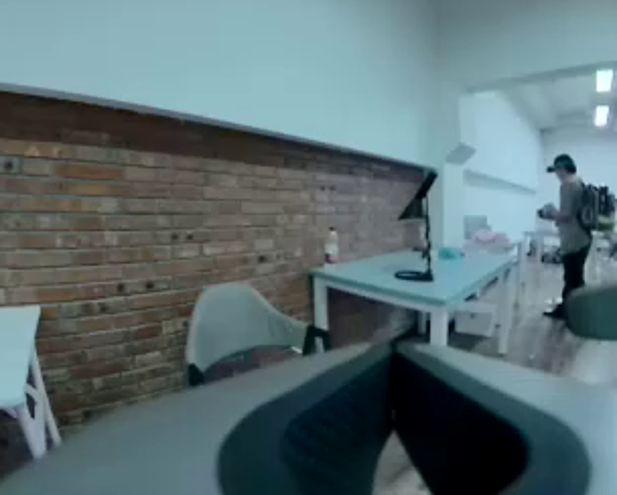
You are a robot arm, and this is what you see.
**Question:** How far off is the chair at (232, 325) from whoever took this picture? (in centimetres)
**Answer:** 120.7 centimetres

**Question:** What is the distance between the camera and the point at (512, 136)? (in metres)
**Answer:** 3.701 metres

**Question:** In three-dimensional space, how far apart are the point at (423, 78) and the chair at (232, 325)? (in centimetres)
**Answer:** 215.4 centimetres

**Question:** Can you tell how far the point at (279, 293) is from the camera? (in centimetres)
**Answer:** 155.6 centimetres

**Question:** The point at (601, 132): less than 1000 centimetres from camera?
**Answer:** yes

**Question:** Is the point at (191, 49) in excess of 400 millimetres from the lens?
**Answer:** yes

